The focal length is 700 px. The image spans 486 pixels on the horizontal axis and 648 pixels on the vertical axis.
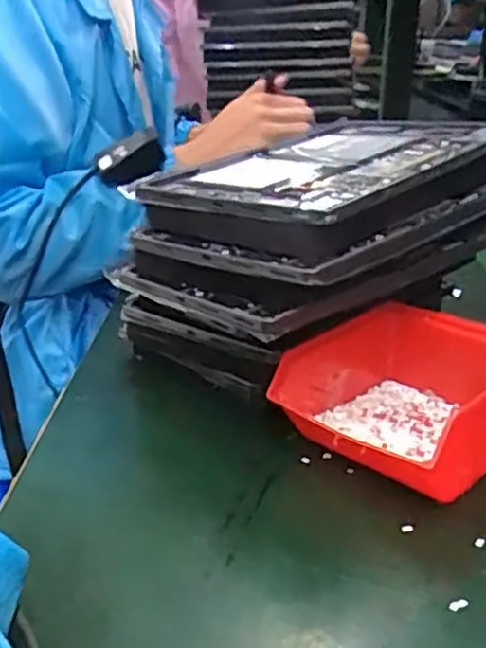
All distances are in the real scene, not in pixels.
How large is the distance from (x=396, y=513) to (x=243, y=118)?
0.53m

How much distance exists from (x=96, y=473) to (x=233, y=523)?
0.808 feet

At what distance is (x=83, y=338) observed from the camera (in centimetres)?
83.6

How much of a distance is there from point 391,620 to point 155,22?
2.691 ft

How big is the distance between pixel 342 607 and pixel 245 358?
185 millimetres

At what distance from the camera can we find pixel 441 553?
364 mm

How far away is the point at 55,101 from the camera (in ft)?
2.37

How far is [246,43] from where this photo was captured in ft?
3.98

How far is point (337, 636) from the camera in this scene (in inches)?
12.46

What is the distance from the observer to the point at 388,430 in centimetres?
45.8

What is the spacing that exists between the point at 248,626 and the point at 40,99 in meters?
0.56

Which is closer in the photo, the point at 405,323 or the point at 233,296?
the point at 233,296

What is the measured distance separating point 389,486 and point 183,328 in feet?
0.61

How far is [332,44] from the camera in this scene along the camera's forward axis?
1.21 m

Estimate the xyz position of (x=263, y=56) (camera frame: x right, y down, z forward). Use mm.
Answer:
(35, -454, 1224)

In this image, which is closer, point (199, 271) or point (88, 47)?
point (199, 271)

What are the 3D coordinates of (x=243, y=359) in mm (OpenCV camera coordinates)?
(1, 24, 474)

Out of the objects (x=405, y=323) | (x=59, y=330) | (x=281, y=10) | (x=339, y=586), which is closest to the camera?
(x=339, y=586)

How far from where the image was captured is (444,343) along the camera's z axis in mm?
490

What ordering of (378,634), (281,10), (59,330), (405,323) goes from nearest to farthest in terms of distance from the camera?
(378,634) → (405,323) → (59,330) → (281,10)

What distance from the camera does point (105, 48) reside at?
801mm

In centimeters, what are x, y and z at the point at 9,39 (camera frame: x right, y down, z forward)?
(-22.3, -27.0, 68.1)

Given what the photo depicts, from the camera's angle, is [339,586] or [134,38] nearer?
[339,586]
